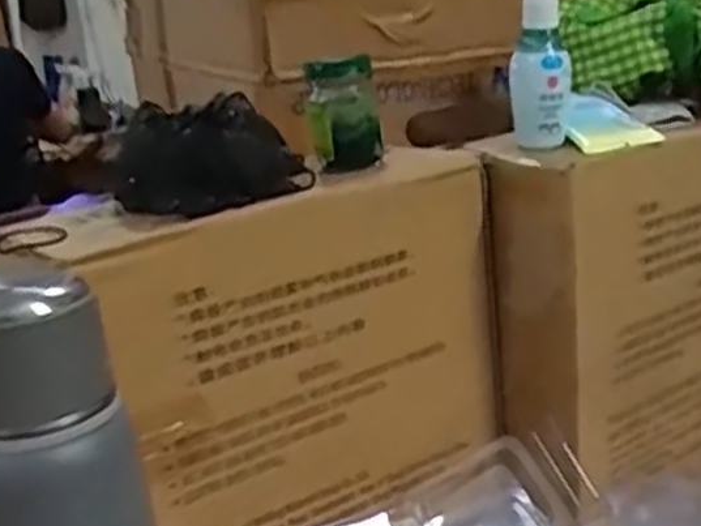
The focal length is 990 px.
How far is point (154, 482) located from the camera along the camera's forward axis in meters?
0.539

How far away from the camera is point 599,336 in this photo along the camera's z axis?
2.097ft

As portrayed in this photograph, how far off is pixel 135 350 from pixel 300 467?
0.136 m

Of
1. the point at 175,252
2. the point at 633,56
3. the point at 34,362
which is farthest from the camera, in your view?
the point at 633,56

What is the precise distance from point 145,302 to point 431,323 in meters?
0.195

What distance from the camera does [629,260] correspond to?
647mm

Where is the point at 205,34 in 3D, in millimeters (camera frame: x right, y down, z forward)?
(-144, -228, 1026)

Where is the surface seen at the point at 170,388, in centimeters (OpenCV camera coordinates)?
(-9.7, 6.8, 53.7)

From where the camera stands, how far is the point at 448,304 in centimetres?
64.0

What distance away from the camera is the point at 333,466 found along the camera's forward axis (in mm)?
612

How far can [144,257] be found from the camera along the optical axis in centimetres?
51.8

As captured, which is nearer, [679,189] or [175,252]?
[175,252]

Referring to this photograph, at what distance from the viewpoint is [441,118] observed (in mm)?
865

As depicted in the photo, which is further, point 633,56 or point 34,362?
point 633,56

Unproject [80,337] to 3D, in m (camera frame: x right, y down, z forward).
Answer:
(-0.111, 0.031, 0.417)

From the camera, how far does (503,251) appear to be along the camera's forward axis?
2.151ft

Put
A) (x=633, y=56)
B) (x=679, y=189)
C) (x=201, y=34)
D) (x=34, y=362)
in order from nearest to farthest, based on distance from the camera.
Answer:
(x=34, y=362), (x=679, y=189), (x=633, y=56), (x=201, y=34)

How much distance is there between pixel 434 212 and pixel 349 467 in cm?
17.0

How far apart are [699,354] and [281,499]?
0.326 metres

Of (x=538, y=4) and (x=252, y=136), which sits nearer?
(x=252, y=136)

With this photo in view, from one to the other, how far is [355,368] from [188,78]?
523 millimetres

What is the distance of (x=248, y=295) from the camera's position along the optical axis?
0.555 meters
